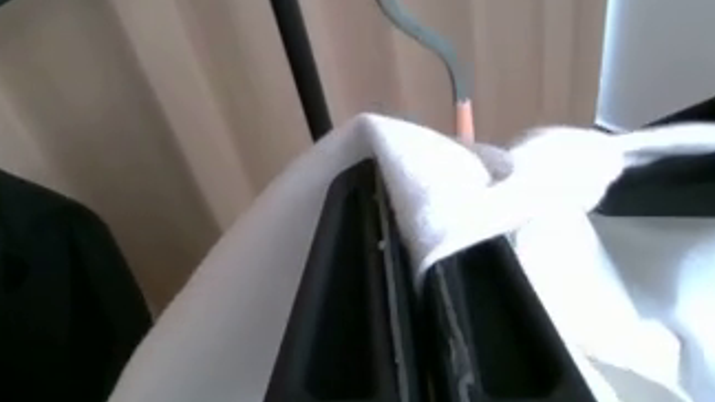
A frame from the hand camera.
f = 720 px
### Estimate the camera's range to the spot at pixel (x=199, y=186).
about 847 mm

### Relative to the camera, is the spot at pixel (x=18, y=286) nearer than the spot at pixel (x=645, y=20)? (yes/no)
yes

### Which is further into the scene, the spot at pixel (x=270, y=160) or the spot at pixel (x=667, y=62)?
the spot at pixel (x=667, y=62)

